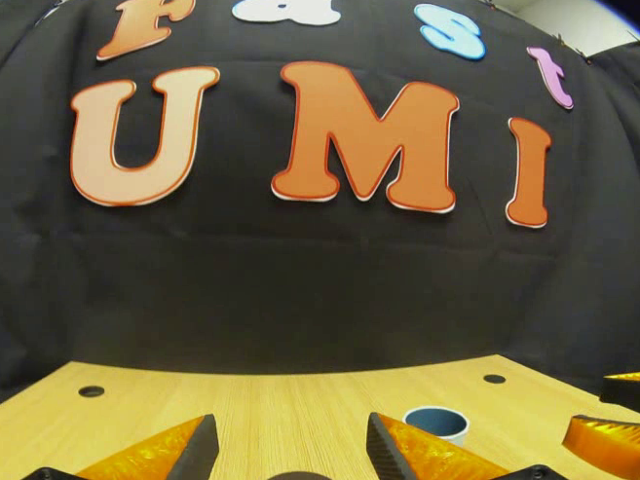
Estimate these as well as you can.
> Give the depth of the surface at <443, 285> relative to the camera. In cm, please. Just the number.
62.3
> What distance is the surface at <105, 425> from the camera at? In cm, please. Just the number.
26.1
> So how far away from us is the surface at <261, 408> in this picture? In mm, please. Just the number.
385
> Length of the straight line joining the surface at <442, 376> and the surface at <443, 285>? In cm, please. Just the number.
21.4
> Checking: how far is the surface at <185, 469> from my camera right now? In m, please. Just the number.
0.074
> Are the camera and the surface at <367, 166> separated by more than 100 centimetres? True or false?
False
